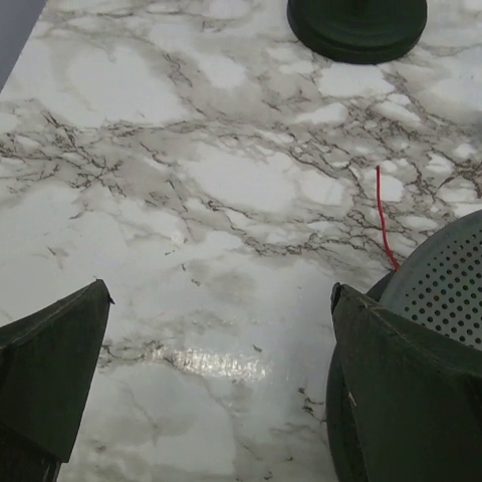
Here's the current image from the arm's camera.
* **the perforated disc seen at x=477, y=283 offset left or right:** Right 0.11 m.
